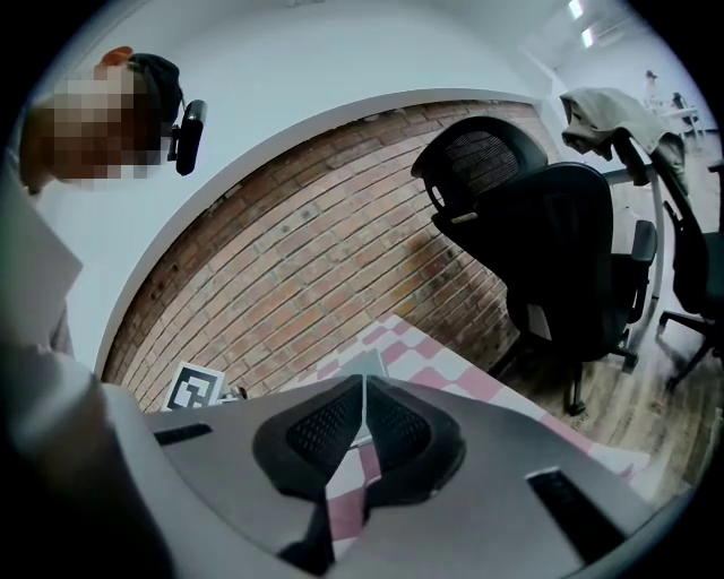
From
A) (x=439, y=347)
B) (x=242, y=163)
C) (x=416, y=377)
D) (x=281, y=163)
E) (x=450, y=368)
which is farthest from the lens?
(x=281, y=163)

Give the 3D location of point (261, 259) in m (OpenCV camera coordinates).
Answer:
(-0.343, -0.099, 0.518)

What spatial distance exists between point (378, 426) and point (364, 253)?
0.53 meters

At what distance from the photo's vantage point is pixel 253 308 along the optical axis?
1.722ft

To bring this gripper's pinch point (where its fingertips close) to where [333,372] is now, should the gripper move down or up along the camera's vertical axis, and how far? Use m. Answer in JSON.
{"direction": "down", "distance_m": 0.188}

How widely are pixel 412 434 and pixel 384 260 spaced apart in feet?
1.84

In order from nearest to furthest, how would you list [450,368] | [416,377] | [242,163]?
1. [450,368]
2. [416,377]
3. [242,163]

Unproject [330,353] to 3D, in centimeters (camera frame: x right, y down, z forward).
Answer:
(-12.1, 23.1, 58.6)

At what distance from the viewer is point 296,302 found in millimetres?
552

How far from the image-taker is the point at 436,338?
0.66m

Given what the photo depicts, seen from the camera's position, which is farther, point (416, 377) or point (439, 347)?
point (439, 347)

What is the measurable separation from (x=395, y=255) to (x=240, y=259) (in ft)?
1.77

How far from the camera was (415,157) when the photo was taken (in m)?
0.58

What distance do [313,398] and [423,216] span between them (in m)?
0.68

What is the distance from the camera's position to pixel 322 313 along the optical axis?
57.1 centimetres

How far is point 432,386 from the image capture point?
0.799 feet

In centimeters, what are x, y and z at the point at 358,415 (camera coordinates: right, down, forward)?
(-0.4, 8.4, 9.8)

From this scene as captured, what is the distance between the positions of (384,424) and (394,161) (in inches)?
29.87

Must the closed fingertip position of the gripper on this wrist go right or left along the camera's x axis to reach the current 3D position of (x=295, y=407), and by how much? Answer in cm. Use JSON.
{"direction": "left", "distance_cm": 2.3}

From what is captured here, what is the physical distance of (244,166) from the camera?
39.7cm

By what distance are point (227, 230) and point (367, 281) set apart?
524 millimetres

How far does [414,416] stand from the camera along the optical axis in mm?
62

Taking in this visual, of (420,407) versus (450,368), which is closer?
(420,407)

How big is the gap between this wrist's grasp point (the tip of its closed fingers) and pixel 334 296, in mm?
478

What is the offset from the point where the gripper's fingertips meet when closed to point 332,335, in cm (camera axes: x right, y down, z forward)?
(-10.7, 11.0, 47.6)

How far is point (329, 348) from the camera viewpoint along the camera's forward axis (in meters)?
0.59

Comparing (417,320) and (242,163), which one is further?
(417,320)
